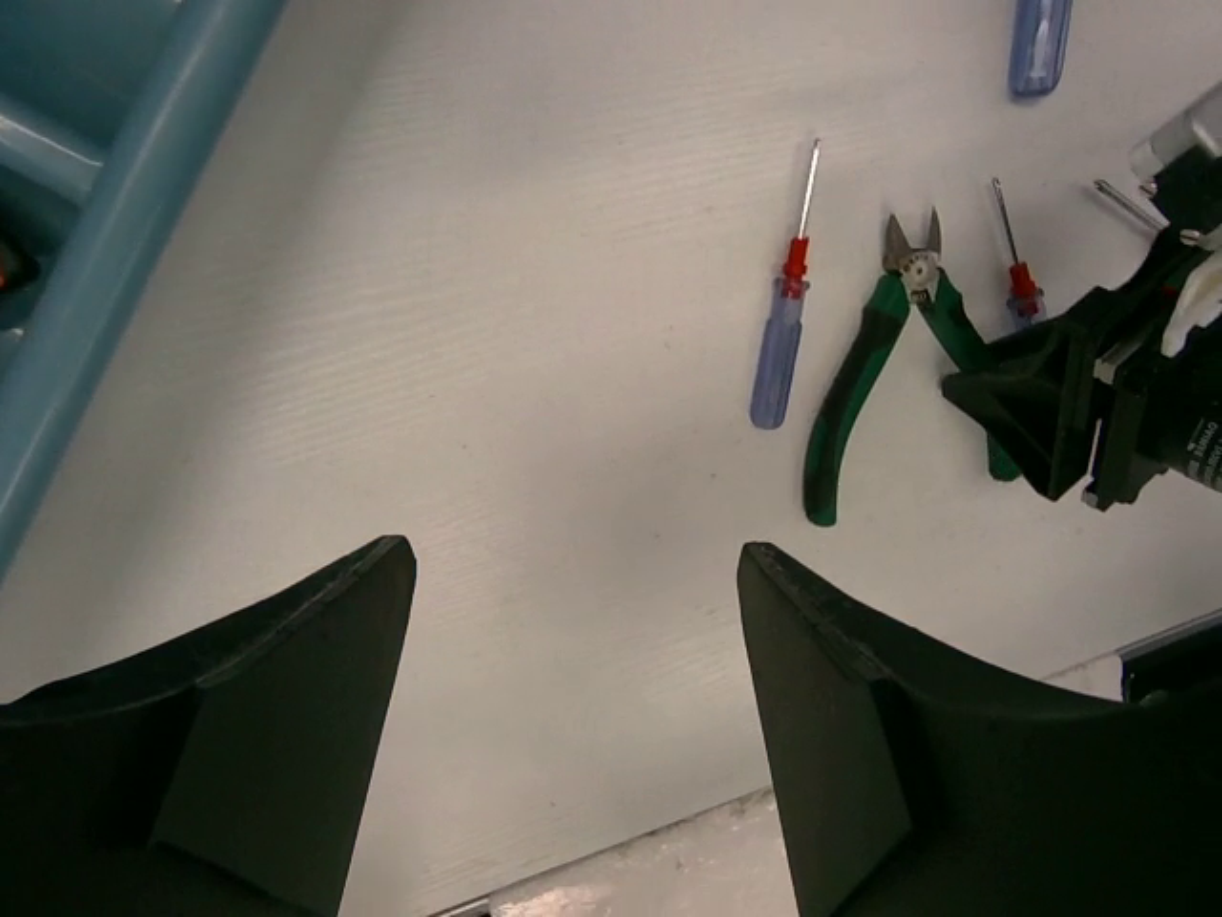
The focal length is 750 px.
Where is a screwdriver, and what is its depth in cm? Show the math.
Position in the image: (783, 333)
Opposite edges: (764, 429), (818, 140)
Apparent size = √((818 − 764)² + (429 − 140)²) = 294 px
Physical size ≈ 12.9 cm
Depth = focal length × physical size / apparent size = 750 × 12.9 / 294 = 32.9 cm
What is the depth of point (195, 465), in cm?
30.0
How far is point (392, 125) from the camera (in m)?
0.283
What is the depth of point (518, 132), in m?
0.295
